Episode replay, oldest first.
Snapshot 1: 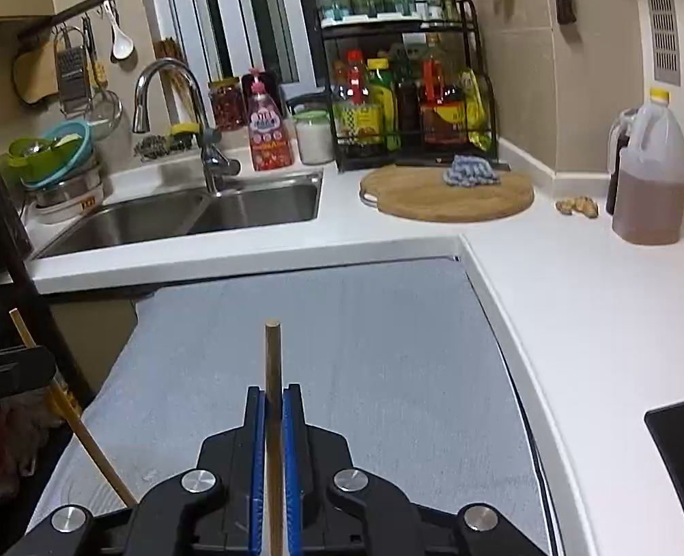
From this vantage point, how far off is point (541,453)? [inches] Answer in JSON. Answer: {"estimate_in": 12.5}
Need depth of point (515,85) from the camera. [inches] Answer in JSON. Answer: {"estimate_in": 30.9}
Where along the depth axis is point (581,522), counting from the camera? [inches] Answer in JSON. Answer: {"estimate_in": 8.9}
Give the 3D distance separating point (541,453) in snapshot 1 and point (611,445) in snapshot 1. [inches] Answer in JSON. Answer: {"estimate_in": 2.6}
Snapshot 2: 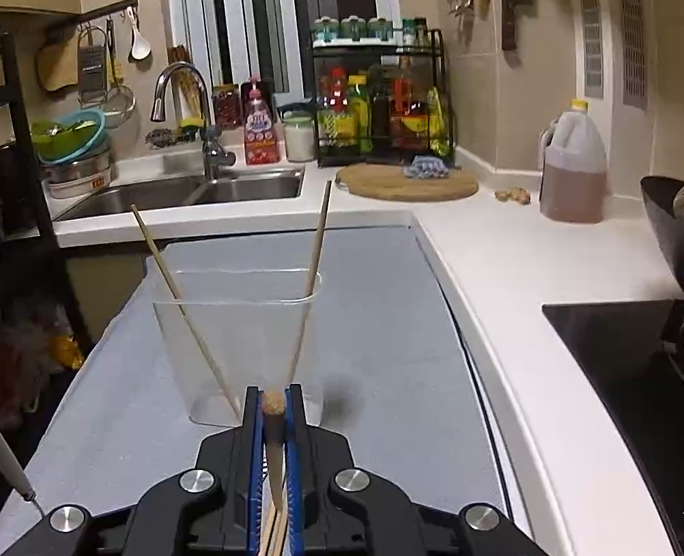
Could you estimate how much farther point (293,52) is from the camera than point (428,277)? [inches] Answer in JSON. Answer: {"estimate_in": 24.2}
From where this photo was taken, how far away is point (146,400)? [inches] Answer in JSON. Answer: {"estimate_in": 16.6}
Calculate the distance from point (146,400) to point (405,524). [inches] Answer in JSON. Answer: {"estimate_in": 17.1}
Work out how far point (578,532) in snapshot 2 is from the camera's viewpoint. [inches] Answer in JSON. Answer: {"estimate_in": 8.7}
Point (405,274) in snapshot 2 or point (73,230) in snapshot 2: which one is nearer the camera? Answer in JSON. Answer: {"estimate": "point (405,274) in snapshot 2"}
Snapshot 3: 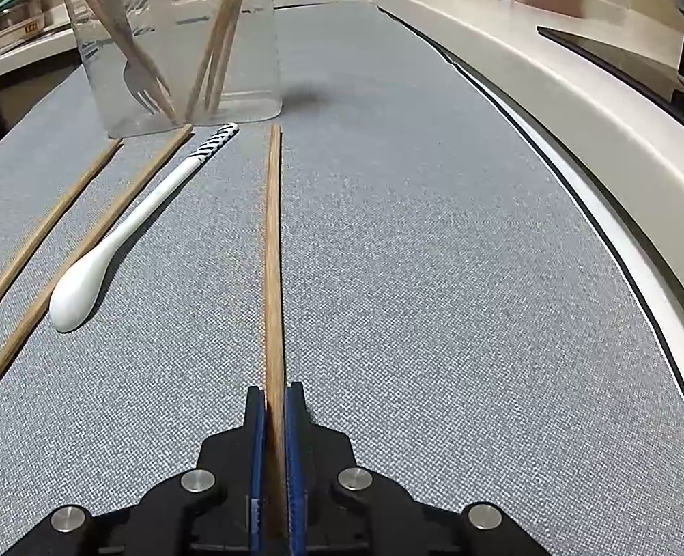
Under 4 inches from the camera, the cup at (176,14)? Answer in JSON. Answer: {"estimate": false}
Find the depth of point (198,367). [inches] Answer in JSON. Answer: {"estimate_in": 5.4}
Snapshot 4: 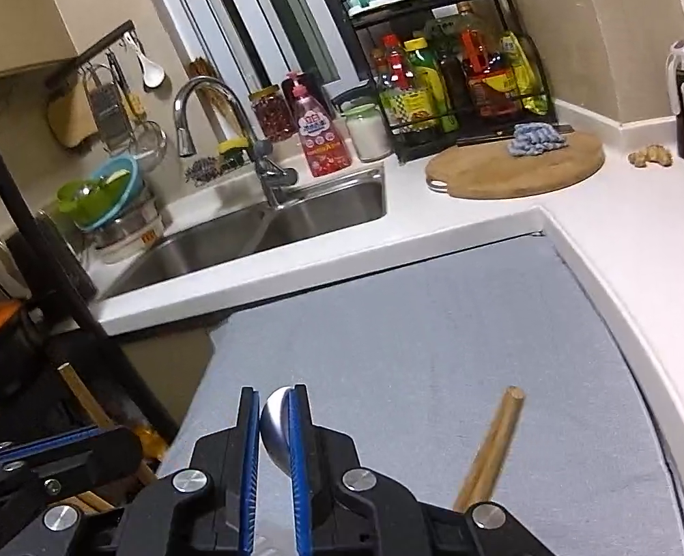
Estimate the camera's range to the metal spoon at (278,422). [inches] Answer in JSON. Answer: {"estimate_in": 4.3}
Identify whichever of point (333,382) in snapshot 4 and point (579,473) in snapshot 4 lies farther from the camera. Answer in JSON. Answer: {"estimate": "point (333,382) in snapshot 4"}
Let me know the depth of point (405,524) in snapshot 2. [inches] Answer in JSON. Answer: {"estimate_in": 2.6}
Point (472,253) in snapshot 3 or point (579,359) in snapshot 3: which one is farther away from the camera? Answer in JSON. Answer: {"estimate": "point (472,253) in snapshot 3"}
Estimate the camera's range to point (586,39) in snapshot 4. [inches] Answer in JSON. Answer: {"estimate_in": 22.0}
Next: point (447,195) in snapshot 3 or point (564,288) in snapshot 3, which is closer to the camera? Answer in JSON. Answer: {"estimate": "point (564,288) in snapshot 3"}
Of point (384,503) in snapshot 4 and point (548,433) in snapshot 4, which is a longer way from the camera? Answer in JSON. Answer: {"estimate": "point (548,433) in snapshot 4"}
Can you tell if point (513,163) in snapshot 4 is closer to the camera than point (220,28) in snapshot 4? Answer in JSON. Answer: {"estimate": true}
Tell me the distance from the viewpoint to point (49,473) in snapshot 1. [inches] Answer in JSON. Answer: {"estimate_in": 26.5}
